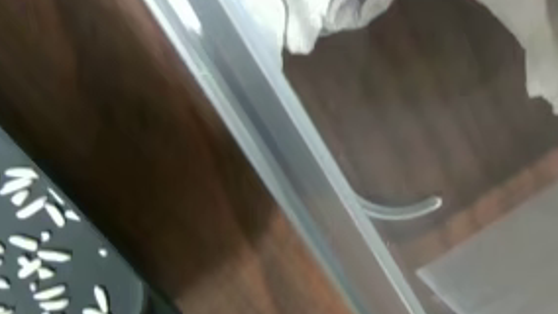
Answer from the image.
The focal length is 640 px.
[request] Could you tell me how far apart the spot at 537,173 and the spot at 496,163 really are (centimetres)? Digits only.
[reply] 1.4
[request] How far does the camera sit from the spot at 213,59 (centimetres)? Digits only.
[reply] 14.8
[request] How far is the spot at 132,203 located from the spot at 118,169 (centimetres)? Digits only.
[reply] 0.9
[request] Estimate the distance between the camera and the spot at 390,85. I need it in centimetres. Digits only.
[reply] 15.9
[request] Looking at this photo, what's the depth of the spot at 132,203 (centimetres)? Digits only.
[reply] 15.2
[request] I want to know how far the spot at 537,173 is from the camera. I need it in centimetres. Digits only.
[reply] 17.5
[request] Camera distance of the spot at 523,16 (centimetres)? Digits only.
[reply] 12.0
